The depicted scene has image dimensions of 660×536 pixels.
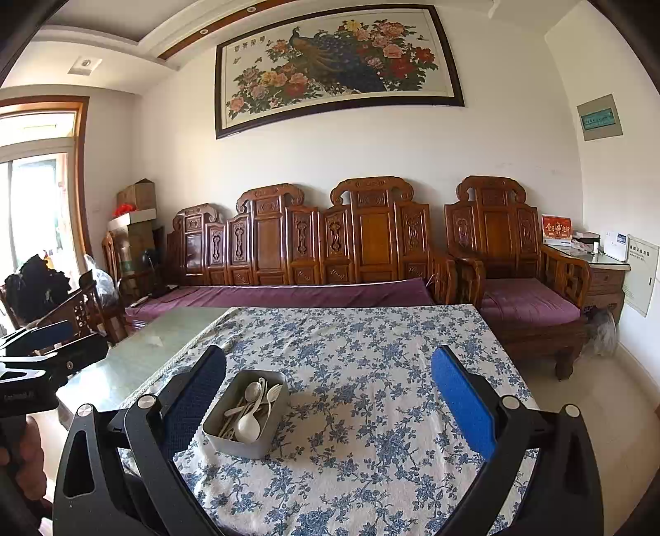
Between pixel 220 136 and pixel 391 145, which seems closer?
pixel 391 145

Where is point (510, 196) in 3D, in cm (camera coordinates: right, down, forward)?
(118.1, -53.2, 127.3)

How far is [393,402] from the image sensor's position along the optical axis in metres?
0.48

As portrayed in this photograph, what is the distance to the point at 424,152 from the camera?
138.9 cm

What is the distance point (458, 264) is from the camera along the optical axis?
103.3 centimetres

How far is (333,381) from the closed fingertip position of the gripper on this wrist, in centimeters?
48.4

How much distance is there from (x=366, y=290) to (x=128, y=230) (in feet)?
6.33

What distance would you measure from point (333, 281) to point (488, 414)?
1544 millimetres

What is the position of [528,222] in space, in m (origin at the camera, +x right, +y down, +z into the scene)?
(1.308, -0.364, 1.253)

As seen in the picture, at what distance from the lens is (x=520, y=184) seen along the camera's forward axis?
4.142ft

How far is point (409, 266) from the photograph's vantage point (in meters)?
1.49

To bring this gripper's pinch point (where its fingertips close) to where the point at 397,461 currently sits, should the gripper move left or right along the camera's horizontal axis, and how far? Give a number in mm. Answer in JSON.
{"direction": "right", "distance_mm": 114}

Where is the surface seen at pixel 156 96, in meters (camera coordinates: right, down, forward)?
(-1.739, -1.847, 1.615)

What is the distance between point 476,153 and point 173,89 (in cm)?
264.0

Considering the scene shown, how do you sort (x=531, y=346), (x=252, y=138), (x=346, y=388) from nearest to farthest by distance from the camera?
(x=346, y=388) → (x=531, y=346) → (x=252, y=138)

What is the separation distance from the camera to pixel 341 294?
4.588 ft

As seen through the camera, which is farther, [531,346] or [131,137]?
[131,137]

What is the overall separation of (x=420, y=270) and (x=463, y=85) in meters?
1.34

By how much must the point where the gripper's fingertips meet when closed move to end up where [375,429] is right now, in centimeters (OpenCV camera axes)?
(8.6, 24.7, 28.3)

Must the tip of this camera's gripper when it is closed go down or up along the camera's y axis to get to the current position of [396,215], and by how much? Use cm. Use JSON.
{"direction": "up", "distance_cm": 41.8}

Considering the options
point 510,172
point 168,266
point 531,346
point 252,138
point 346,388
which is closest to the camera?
point 346,388

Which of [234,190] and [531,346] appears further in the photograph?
[234,190]

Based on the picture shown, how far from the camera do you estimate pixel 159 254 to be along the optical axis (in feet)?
6.30

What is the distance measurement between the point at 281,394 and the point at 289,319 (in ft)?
1.45

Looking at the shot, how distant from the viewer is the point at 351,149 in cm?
148.9

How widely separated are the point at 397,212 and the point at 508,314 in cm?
88.4

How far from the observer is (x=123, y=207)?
1631mm
